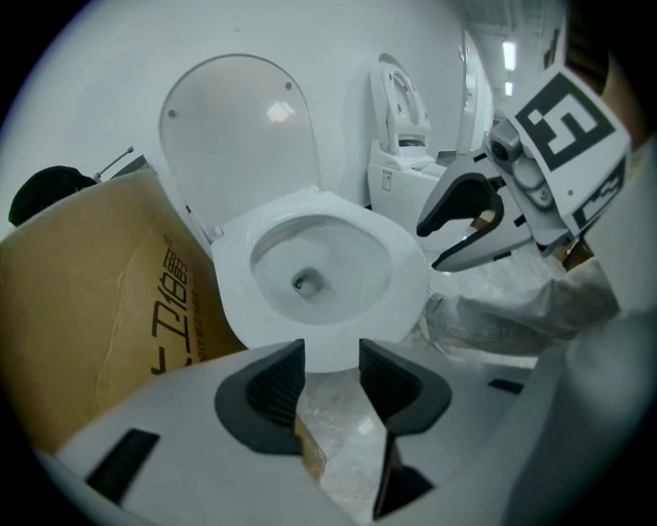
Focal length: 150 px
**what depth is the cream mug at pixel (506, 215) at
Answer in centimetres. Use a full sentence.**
I can't find the cream mug in this picture.

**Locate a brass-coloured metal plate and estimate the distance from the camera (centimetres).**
This photo doesn't show any brass-coloured metal plate.

